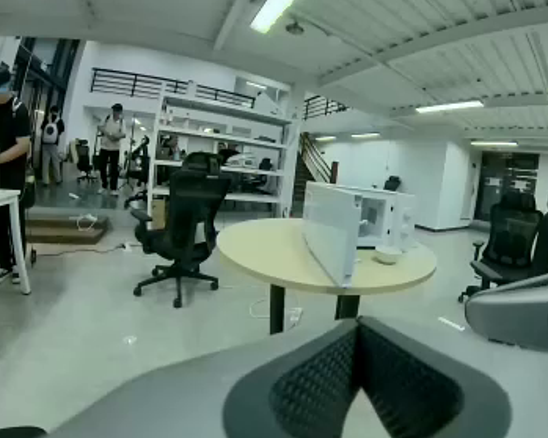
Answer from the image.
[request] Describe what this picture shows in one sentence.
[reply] A robot gripper's view of a bright indoor workspace with a round table holding a white microwave-like box with its door open and a small bowl, with office chairs, shelves and several people in the background.
[request] Okay, the surface at x=542, y=116 versus the bowl at pixel x=387, y=256: which one's closer to the camera?
[reply] bowl at pixel x=387, y=256
[request] Could you figure out which of the surface at x=518, y=77 and the surface at x=544, y=151 is farther away?
[reply] surface at x=544, y=151
[request] what is distance of the surface at x=459, y=292 to the camera
Answer in m. A rough figure will do.
[reply] 2.0
[request] I want to know how far the surface at x=308, y=21 is from the camera. Answer in m. A rough figure will do.
[reply] 2.2
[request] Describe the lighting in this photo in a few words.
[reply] Bright indoor lighting with a greenish tint
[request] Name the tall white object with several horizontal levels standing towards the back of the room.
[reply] A shelving unit
